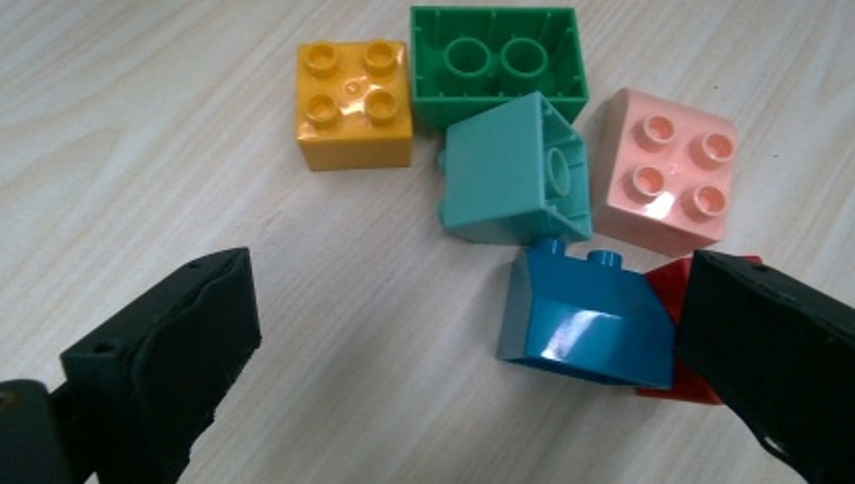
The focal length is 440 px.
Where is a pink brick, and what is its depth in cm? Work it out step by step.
Location: (664, 166)
Endpoints: (643, 247), (685, 108)
Span in pixels = √((685 - 643)² + (247 - 108)²) = 145 px
True span ≈ 4.1 cm
Depth = focal length · true span / span in pixels = 440 · 4.1 / 145 = 12.4 cm
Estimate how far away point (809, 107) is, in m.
0.148
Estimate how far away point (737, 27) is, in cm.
15.6
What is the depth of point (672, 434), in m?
0.117
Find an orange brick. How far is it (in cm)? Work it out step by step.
Location: (353, 117)
Endpoints: (349, 43), (355, 166)
Span in pixels = √((355 - 349)² + (166 - 43)²) = 123 px
True span ≈ 3.5 cm
Depth = focal length · true span / span in pixels = 440 · 3.5 / 123 = 12.5 cm
